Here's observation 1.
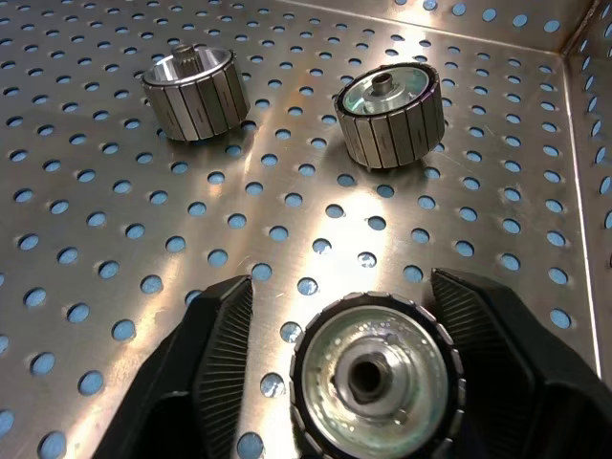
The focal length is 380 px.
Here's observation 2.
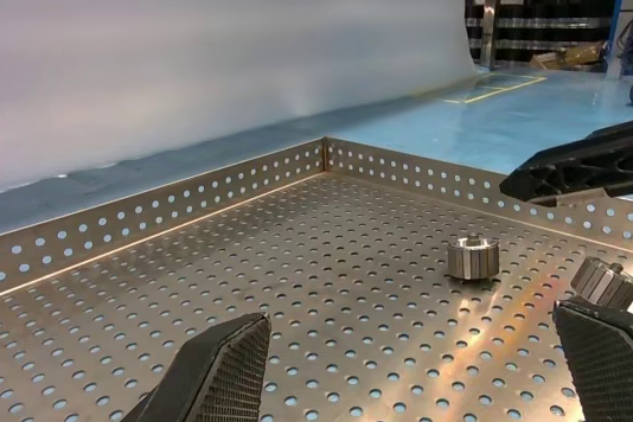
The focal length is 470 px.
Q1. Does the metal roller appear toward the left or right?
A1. Right.

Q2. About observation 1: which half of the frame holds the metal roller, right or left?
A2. Left.

